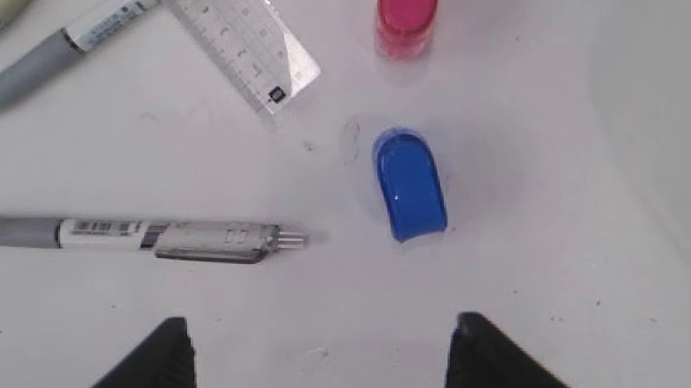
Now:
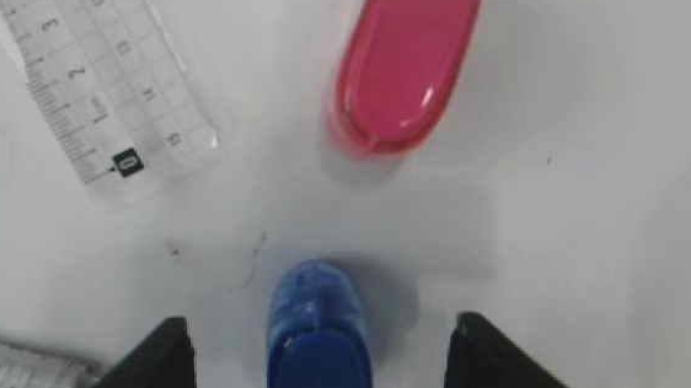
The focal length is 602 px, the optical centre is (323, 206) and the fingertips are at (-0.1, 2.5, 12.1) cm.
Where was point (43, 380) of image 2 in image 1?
[253, 235]
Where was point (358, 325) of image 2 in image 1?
[421, 137]
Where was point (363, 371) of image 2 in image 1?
[429, 160]
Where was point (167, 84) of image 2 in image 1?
[289, 46]
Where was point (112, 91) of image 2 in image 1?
[261, 58]
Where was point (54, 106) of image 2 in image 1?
[234, 73]
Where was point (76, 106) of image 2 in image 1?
[245, 70]
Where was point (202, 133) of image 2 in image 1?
[312, 68]
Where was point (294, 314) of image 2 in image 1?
[385, 140]
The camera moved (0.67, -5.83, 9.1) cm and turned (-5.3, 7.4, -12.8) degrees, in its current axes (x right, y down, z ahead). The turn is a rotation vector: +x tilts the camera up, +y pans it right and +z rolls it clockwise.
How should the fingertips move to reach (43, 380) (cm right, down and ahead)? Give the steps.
Same point in image 1: (253, 235)
Lens distortion: small
Corrected for the turn = (253, 235) rotated by (5.3, -7.4, 12.8) degrees = (174, 154)
Disparity in y = 154 - 380 = -226 px
Pixels from centre = 154 - 206 = -52 px
Depth = (focal length * move down - pixels from centre * move ahead) / disparity = (602 * (-5.83) - (-52) * 9.1) / (-226) = (-3509.66 - (-473.2)) / (-226) = -3036.46 / (-226) = 13.4 cm
Right of the camera = (x - centre x) * depth / focal length = (43 - 323) * 13.4 / 602 = -6.2 cm
Down from the camera = (y - centre y) * depth / focal length = (380 - 206) * 13.4 / 602 = 3.9 cm
Offset = (right, down, depth) - fingertips = (-6.2, 3.9, 13.4) - (-0.1, 2.5, 12.1) = (-6.1, 1.4, 1.3) cm
Would closing now pinch that exact spot? no
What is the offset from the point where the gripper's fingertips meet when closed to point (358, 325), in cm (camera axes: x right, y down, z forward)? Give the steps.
Same point in image 1: (421, 137)
Lens distortion: small
Corrected for the turn = (421, 137) rotated by (5.3, -7.4, 12.8) degrees = (363, 97)
Disparity in y = 97 - 325 = -228 px
Pixels from centre = 97 - 206 = -109 px
Depth = (focal length * move down - pixels from centre * move ahead) / disparity = (602 * (-5.83) - (-109) * 9.1) / (-228) = (-3509.66 - (-991.9)) / (-228) = -2517.76 / (-228) = 11.0 cm
Right of the camera = (x - centre x) * depth / focal length = (358 - 323) * 11.0 / 602 = 0.6 cm
Down from the camera = (y - centre y) * depth / focal length = (325 - 206) * 11.0 / 602 = 2.2 cm
Offset = (right, down, depth) - fingertips = (0.6, 2.2, 11.0) - (-0.1, 2.5, 12.1) = (0.7, -0.3, -1.1) cm
Would closing now pinch that exact spot? yes
